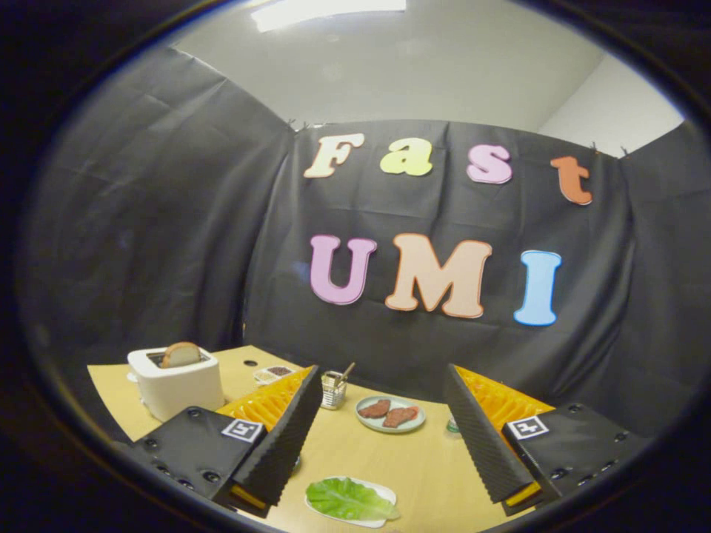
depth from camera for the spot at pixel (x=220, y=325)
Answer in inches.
38.7 in
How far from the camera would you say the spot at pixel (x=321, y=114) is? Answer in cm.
189.9 cm
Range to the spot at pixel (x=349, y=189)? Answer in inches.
38.2 in
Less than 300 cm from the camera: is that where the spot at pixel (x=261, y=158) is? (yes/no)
yes
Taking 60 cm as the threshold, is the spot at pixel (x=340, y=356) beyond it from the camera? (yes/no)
yes
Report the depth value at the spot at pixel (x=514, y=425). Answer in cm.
5.5 cm
